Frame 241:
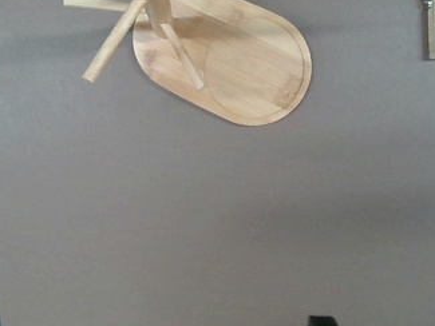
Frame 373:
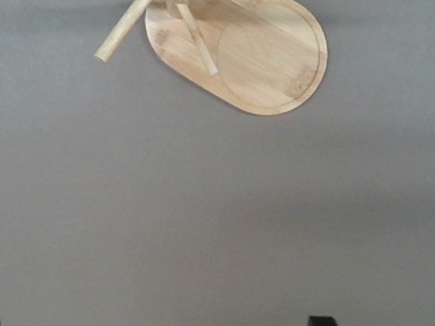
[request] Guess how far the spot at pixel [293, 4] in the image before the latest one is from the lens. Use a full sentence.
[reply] The camera's distance to the spot at pixel [293, 4] in the image before the latest one comes out to 62.2 centimetres.
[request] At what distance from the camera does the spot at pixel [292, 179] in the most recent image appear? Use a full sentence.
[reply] From the lens, the spot at pixel [292, 179] in the most recent image is about 63.2 centimetres away.
